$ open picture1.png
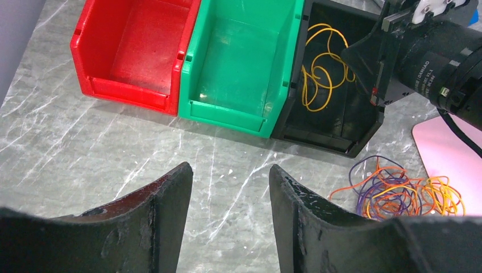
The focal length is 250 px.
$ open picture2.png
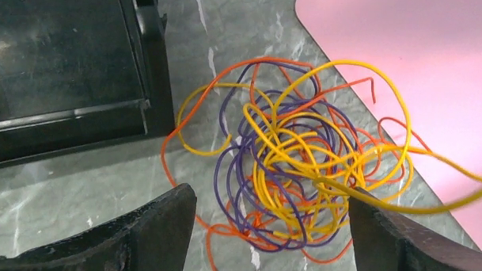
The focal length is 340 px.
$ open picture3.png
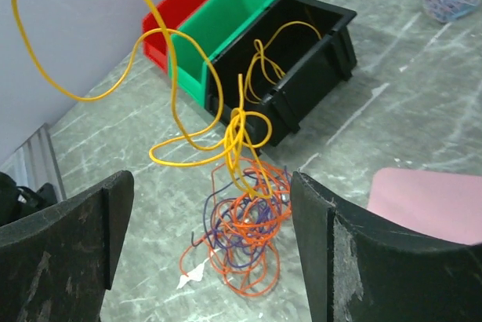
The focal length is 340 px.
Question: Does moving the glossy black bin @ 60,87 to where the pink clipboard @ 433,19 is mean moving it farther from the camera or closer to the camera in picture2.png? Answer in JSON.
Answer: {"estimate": "farther"}

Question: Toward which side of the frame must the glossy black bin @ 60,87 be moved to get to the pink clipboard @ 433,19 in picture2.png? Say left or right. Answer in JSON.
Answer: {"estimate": "right"}

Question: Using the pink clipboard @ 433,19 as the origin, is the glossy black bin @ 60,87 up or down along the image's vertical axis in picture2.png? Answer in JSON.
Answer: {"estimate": "down"}

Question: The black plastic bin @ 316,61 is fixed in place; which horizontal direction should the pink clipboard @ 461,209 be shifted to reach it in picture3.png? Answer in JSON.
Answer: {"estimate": "left"}

